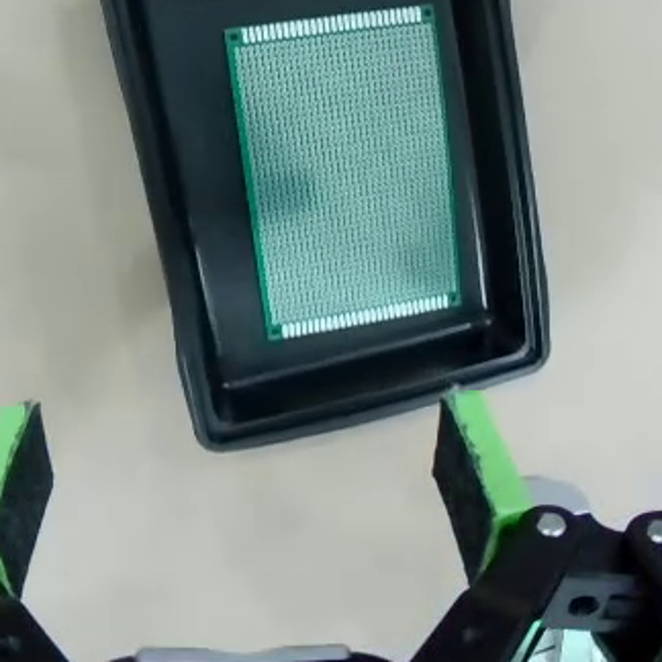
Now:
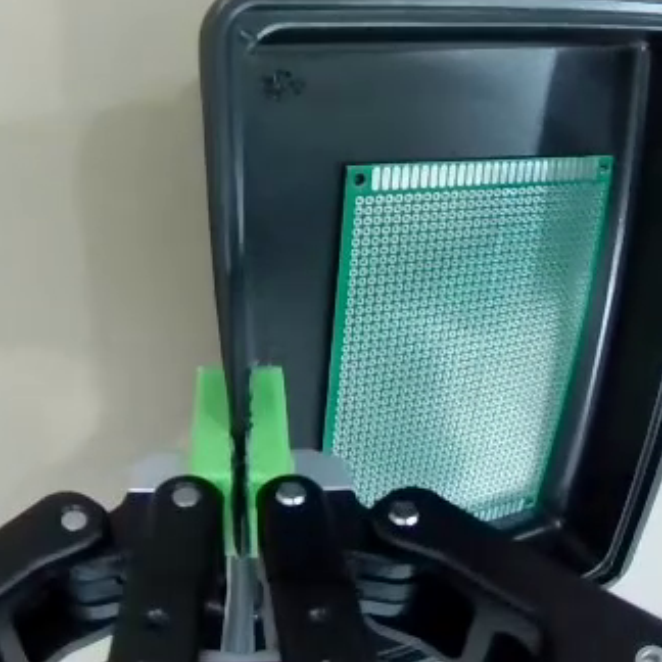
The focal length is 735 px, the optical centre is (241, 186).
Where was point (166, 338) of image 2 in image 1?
[115, 133]
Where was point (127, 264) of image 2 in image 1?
[84, 82]
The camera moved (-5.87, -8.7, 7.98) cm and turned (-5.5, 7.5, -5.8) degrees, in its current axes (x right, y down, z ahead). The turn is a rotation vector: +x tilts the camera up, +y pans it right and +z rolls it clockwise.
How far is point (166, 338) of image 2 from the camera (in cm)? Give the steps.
In image 1: (115, 133)
Lens distortion: small
Corrected for the turn = (115, 133) rotated by (5.5, -7.5, 5.8) degrees = (21, 40)
Parallax in y = 40 - 338 = -298 px
Pixels from centre = 40 - 186 = -146 px
Depth = (focal length * move down - pixels from centre * move ahead) / parallax = (735 * (-8.7) - (-146) * 7.98) / (-298) = (-6394.5 - (-1165.08)) / (-298) = -5229.42 / (-298) = 17.5 cm
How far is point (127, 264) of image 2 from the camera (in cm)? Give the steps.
In image 1: (84, 82)
Lens distortion: small
Corrected for the turn = (84, 82) rotated by (5.5, -7.5, 5.8) degrees = (-8, -18)
Parallax in y = -18 - 264 = -282 px
Pixels from centre = -18 - 186 = -204 px
Depth = (focal length * move down - pixels from centre * move ahead) / parallax = (735 * (-8.7) - (-204) * 7.98) / (-282) = (-6394.5 - (-1627.92)) / (-282) = -4766.58 / (-282) = 16.9 cm
